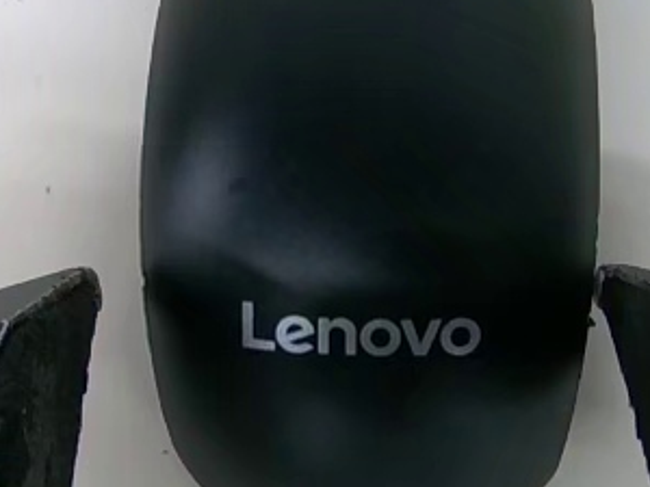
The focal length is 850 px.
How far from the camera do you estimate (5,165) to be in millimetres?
121

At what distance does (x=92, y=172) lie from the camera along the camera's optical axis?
12.0 cm

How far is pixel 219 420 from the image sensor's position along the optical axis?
98mm

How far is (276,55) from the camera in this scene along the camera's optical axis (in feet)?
0.331

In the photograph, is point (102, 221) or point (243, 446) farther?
point (102, 221)

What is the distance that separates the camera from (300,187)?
9.5 centimetres

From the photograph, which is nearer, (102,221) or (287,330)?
(287,330)

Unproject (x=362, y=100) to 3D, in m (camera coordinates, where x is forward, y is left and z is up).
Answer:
(0.097, -0.004, 0.016)

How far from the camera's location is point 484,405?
9.3 centimetres

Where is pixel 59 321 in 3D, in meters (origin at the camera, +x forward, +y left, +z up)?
(0.091, 0.029, -0.008)

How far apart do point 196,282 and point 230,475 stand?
0.92 inches

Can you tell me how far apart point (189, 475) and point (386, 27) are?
6.1cm

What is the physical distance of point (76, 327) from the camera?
0.097 meters

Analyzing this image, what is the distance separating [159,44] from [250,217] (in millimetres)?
32

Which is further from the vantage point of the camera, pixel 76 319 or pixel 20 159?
pixel 20 159

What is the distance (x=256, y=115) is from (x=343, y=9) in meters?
0.017

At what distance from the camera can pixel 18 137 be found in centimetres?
12.2

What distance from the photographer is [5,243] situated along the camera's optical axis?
118 mm

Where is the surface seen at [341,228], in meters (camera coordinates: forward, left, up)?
(0.093, -0.002, 0.002)

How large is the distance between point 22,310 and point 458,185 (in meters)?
0.048

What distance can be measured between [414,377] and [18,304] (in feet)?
0.139
